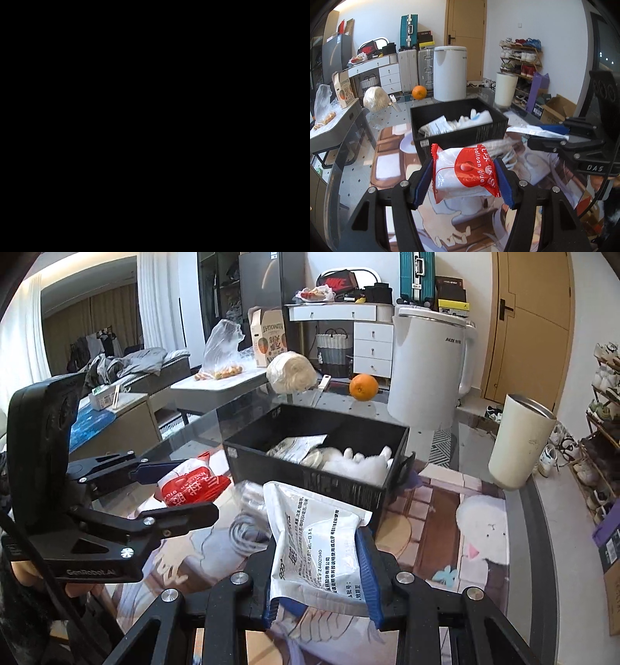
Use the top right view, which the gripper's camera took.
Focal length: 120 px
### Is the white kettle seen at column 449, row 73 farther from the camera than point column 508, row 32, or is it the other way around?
Point column 508, row 32.

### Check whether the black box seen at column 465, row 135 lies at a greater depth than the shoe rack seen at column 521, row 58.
Nope.

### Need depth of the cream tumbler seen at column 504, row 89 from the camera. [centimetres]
Around 39.7 centimeters.

